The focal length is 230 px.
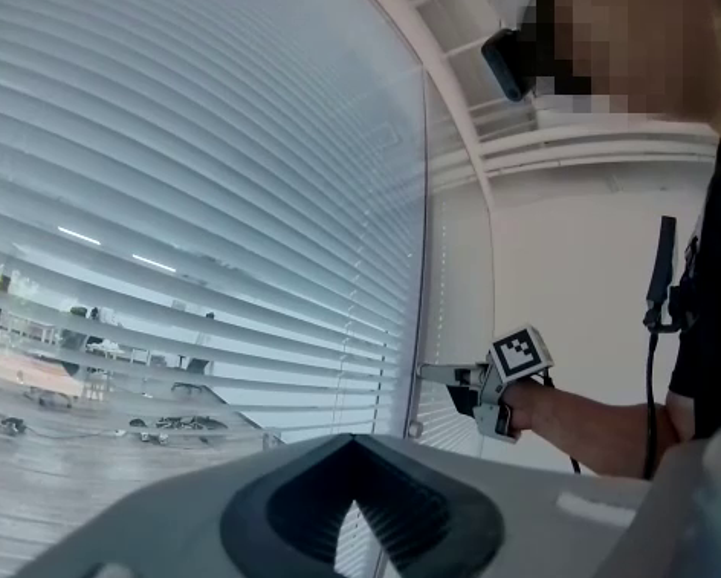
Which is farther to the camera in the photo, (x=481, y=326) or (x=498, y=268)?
(x=498, y=268)

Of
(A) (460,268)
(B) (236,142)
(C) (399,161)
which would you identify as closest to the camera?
(B) (236,142)

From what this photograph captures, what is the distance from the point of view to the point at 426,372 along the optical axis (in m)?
0.36

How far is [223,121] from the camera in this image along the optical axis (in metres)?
0.19

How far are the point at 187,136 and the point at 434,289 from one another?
52.9 centimetres

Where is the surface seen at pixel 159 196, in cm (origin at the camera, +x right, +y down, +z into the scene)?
(-15.7, -7.8, 14.4)

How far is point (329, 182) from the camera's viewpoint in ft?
1.00

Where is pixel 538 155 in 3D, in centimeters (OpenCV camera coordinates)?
(133.4, -104.2, 140.8)

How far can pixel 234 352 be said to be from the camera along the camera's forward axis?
186 mm

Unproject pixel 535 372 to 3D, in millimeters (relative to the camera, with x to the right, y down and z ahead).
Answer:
(225, 100, 243)

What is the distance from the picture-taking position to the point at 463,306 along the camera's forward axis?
75.4cm

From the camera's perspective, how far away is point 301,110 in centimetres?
27.2

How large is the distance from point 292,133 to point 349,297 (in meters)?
0.22

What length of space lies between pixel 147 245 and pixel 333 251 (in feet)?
0.68

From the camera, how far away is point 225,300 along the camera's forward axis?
18.5 cm

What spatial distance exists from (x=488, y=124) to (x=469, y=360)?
2123 millimetres

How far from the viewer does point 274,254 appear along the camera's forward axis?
229 millimetres

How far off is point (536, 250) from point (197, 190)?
1880mm

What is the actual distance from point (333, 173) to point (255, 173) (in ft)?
0.41

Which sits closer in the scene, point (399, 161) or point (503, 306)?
point (399, 161)

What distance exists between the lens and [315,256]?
0.899 feet

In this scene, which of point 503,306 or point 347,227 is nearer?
point 347,227

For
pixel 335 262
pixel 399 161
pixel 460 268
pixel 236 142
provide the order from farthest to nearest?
pixel 460 268 > pixel 399 161 > pixel 335 262 > pixel 236 142
